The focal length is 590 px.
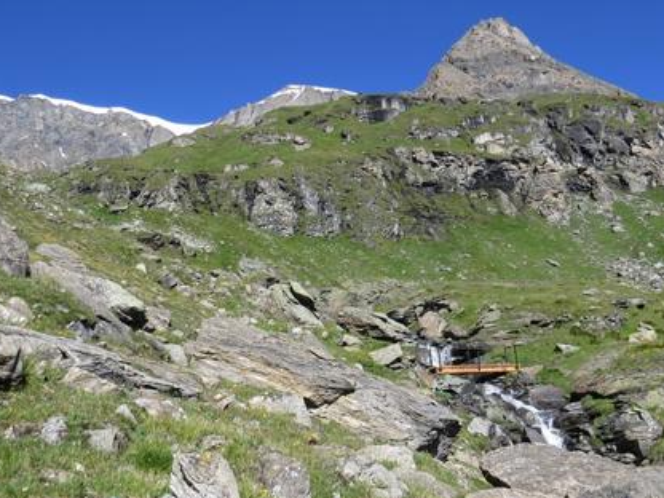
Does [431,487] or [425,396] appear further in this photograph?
[425,396]

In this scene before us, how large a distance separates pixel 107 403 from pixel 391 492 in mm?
6507

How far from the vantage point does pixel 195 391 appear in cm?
1655

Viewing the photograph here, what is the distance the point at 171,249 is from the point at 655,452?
131ft

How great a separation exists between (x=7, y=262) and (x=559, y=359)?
140 feet

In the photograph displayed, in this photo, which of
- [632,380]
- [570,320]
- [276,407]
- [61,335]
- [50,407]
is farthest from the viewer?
[570,320]

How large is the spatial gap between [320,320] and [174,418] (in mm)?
30559

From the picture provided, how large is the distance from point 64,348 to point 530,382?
39.8 meters

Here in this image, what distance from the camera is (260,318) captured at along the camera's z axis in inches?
1275

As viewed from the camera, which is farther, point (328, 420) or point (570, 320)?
point (570, 320)

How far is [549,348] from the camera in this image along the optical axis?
5157 cm

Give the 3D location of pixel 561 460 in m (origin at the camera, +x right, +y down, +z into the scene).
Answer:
(9.10, 8.42, 23.68)

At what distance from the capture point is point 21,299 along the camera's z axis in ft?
55.5

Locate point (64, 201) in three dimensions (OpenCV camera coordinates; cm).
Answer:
(-2073, -363, 4533)

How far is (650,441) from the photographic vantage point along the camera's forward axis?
1296 inches

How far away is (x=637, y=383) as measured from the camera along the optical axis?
39.5 meters

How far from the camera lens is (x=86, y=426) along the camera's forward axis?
10249 millimetres

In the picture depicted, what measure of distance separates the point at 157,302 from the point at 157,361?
8.62m

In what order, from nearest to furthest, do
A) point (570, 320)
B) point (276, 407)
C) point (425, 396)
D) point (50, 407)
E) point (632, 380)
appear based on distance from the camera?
point (50, 407), point (276, 407), point (425, 396), point (632, 380), point (570, 320)

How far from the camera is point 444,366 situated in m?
53.5

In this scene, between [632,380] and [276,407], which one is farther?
[632,380]

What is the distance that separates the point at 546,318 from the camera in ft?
194

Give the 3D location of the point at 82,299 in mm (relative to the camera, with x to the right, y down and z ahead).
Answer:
(-8233, 1664, 19318)
